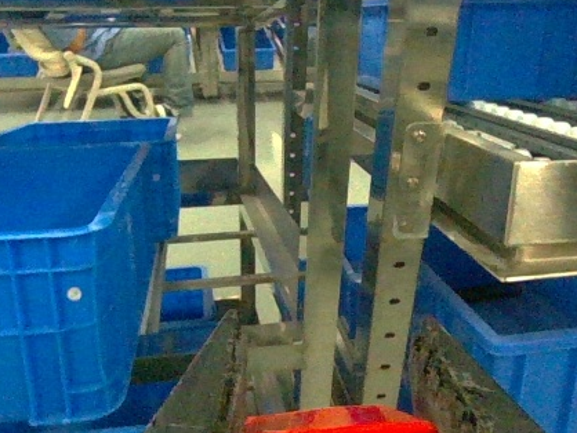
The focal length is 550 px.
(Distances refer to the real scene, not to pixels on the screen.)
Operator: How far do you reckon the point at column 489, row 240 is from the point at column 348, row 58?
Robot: 214 mm
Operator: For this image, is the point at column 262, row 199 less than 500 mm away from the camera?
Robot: no
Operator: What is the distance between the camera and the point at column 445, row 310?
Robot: 703 mm
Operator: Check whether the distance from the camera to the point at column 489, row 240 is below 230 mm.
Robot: no
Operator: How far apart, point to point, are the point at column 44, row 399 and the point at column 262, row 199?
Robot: 724 mm
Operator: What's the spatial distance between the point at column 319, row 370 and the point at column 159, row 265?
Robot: 300 mm
